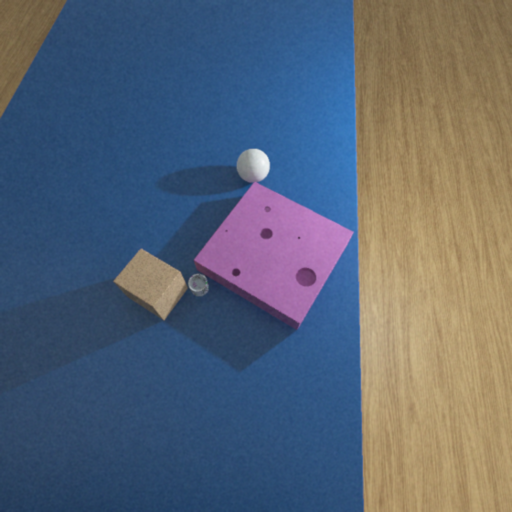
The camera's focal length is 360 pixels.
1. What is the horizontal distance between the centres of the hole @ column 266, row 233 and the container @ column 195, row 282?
15.0 cm
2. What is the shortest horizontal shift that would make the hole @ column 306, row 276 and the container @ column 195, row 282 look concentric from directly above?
18.7 cm
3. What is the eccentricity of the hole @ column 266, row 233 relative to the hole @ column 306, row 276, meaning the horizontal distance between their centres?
10.8 cm
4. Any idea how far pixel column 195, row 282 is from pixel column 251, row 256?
11.4 cm
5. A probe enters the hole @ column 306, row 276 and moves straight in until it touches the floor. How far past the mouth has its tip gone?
1.2 cm
